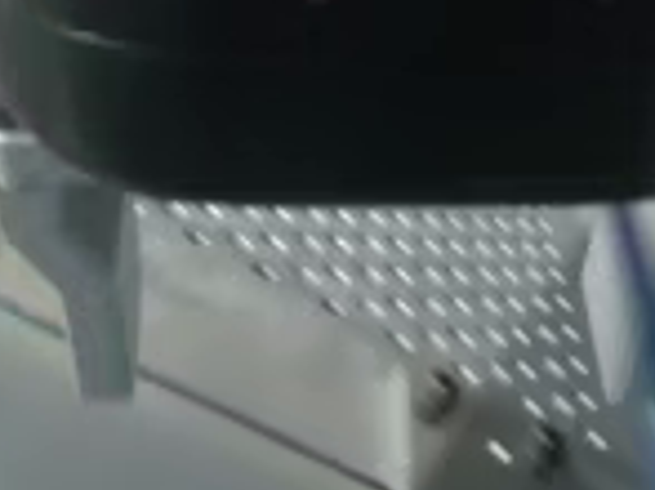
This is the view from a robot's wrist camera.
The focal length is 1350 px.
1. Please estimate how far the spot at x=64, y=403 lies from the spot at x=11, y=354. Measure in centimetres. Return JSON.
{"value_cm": 1.6}
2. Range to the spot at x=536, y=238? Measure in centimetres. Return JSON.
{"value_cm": 48.2}
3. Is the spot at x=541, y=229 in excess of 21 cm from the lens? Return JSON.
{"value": true}
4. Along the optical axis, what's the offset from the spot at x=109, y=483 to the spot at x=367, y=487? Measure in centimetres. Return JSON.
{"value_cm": 4.4}
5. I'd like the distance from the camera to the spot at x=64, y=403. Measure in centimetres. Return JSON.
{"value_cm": 26.5}
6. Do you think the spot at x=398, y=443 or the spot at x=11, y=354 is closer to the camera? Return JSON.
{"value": "spot at x=11, y=354"}
